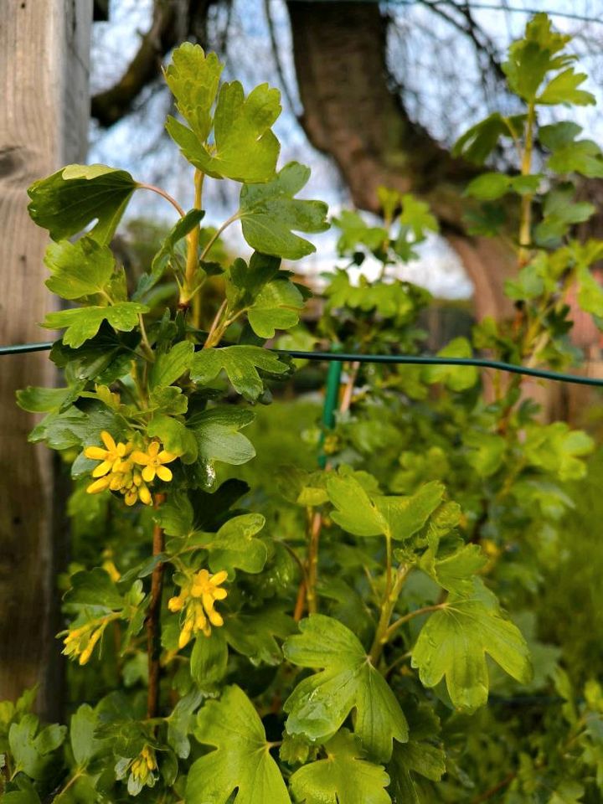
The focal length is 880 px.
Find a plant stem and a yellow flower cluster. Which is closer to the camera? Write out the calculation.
Plant stem: at (155, 623), depth ~ 31.2 cm
Yellow flower cluster: at (128, 468), depth ~ 26.9 cm
Depths: 26.9 < 31.2
Closer: yellow flower cluster
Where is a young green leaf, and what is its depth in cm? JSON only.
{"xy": [340, 689], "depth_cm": 28.0}
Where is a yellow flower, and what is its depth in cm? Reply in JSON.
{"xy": [199, 604], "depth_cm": 27.8}
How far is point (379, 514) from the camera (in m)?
0.295
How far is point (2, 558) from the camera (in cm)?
37.8
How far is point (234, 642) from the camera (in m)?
0.307
